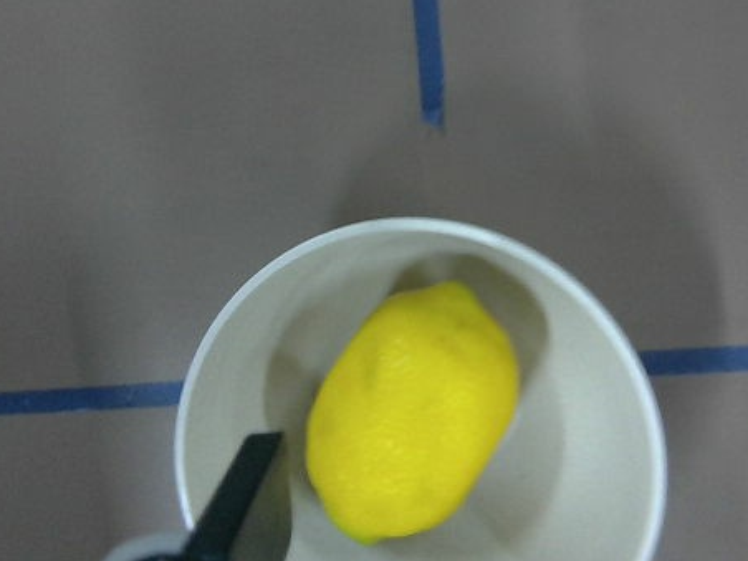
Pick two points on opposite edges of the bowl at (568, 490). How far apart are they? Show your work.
Physical size: about 14.9 cm
Opposite edges: (182, 391), (651, 391)
Size in pixels = 651 - 182 = 469 px
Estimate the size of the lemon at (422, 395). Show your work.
Physical size: about 8.7 cm
Opposite edges: (339, 527), (480, 305)
Size in pixels = sqrt((480 - 339)^2 + (527 - 305)^2) = 263 px
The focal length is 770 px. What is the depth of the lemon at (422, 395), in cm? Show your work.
Distance from the camera = focal length * physical size / size in pixels = 770 * 8.7 / 263 = 25.5 cm
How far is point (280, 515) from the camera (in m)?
0.140
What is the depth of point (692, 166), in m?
0.285
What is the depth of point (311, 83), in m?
0.303
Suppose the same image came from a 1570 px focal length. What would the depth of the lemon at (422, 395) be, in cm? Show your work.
Distance from the camera = focal length * physical size / size in pixels = 1570 * 8.7 / 263 = 51.9 cm
